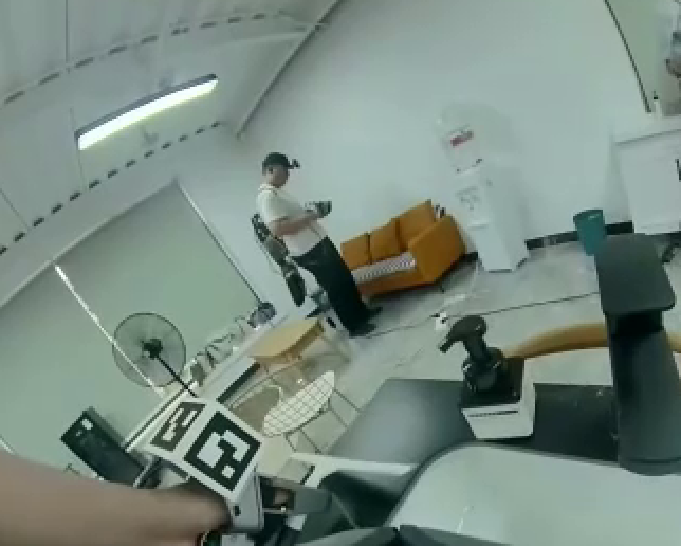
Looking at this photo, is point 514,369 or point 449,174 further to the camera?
point 449,174

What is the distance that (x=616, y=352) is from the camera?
0.532ft

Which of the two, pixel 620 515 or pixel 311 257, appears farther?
pixel 311 257

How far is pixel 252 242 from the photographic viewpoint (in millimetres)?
4308

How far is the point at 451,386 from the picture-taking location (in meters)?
0.42

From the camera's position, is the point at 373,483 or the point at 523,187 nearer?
the point at 373,483

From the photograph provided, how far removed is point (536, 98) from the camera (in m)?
1.99

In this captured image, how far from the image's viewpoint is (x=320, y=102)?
3286mm

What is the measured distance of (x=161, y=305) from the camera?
3.67 metres

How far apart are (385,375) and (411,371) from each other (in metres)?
0.20

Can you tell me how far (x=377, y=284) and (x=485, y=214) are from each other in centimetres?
124.8

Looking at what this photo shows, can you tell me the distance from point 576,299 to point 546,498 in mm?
1765

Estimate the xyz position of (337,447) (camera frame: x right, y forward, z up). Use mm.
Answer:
(-12, 443, -265)

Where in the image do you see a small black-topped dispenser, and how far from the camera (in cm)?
(489, 384), 27.2 cm

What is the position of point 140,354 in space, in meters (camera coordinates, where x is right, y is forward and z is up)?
(-2.018, 2.958, -0.690)

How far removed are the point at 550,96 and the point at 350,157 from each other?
6.389 ft

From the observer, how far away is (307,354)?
9.849ft

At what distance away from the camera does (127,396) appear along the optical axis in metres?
3.23
